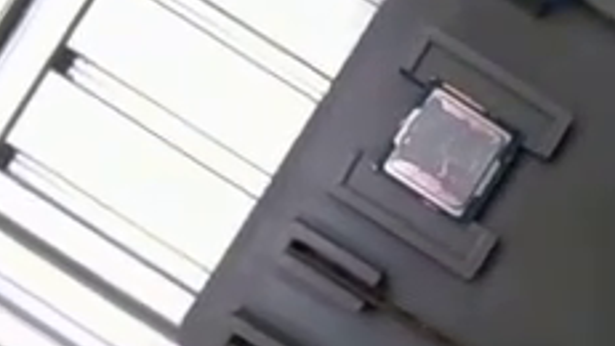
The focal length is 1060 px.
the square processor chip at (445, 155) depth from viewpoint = 0.342 meters
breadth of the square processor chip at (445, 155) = 0.035 meters
